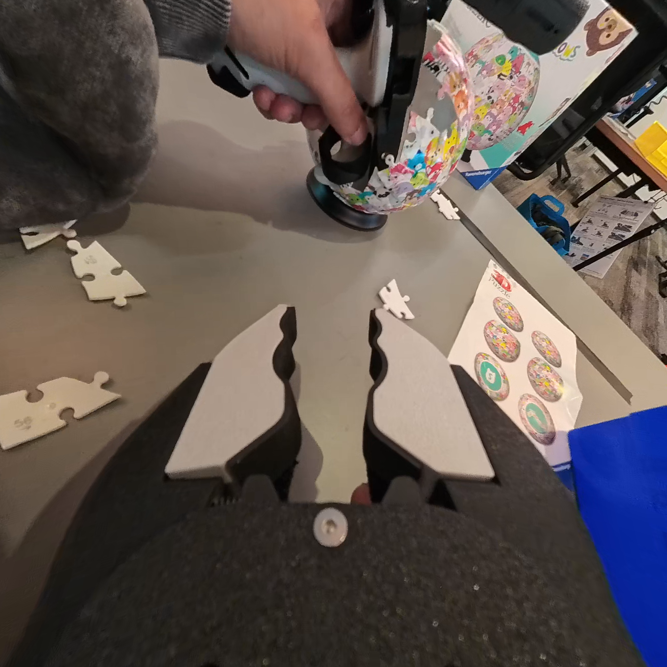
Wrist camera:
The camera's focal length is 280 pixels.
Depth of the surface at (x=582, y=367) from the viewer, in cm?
33.2 cm
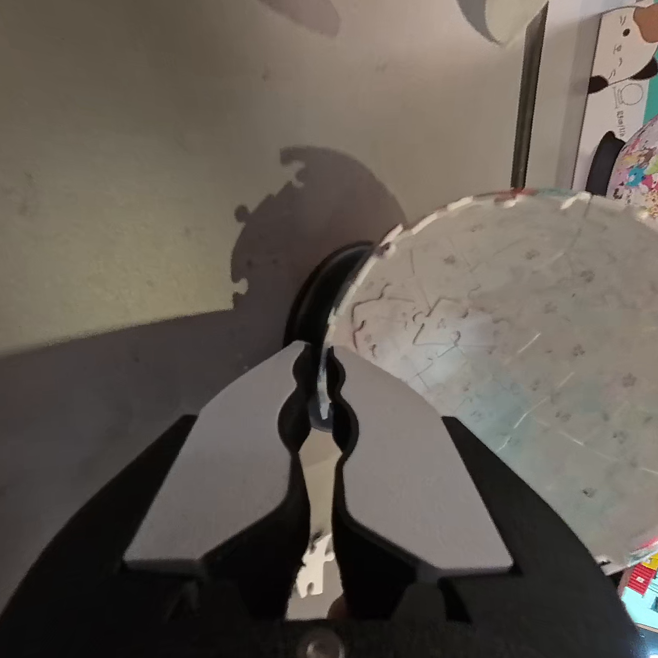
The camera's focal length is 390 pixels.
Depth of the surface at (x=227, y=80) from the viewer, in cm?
12.6 cm
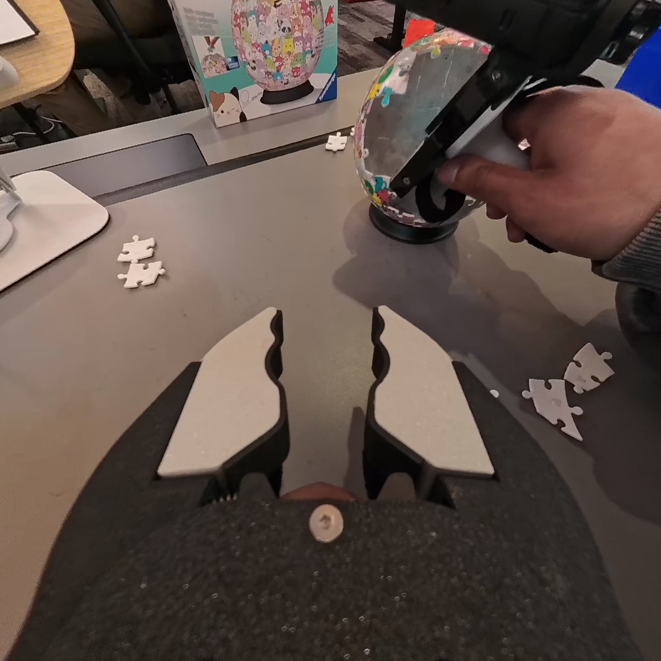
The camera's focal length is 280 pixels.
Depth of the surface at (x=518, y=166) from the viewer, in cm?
16.4 cm
